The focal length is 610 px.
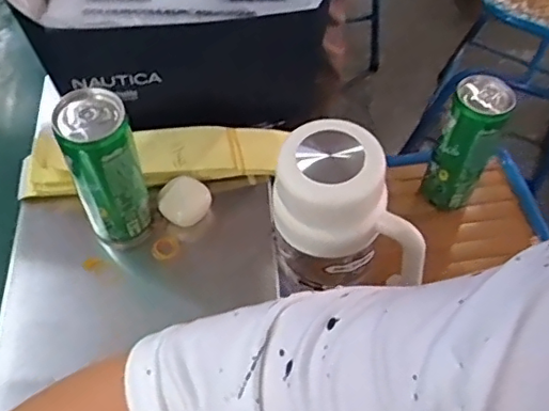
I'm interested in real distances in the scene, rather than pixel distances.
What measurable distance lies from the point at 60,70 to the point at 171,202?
0.173m

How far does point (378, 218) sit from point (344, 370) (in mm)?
260

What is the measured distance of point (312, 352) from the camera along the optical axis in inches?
10.73

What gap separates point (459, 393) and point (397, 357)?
0.031 m

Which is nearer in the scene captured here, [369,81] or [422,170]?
[422,170]

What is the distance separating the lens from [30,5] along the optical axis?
638 mm

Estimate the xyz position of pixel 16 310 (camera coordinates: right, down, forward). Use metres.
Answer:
(-0.227, 0.092, 0.544)

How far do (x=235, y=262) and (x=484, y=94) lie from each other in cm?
28.1

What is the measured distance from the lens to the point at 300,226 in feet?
1.643

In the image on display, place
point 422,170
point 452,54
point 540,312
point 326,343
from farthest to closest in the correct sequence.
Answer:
point 452,54, point 422,170, point 326,343, point 540,312

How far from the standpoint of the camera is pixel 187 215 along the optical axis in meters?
0.573

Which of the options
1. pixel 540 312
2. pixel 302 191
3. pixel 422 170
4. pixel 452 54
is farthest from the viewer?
pixel 452 54

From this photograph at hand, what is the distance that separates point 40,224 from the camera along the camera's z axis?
1.913 feet

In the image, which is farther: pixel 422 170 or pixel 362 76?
pixel 362 76

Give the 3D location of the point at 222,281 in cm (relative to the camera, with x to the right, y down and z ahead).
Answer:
(-5.1, 7.4, 59.9)

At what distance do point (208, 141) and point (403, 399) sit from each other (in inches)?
16.19

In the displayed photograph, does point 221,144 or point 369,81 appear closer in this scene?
point 221,144

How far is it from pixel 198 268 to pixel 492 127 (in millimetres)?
306

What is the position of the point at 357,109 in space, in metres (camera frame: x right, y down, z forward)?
(0.210, -0.244, 1.561)

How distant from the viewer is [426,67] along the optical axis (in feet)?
4.974

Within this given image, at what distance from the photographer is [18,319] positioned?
1.771 ft

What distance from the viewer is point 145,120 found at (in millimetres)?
627

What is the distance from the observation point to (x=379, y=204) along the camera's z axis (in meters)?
0.500
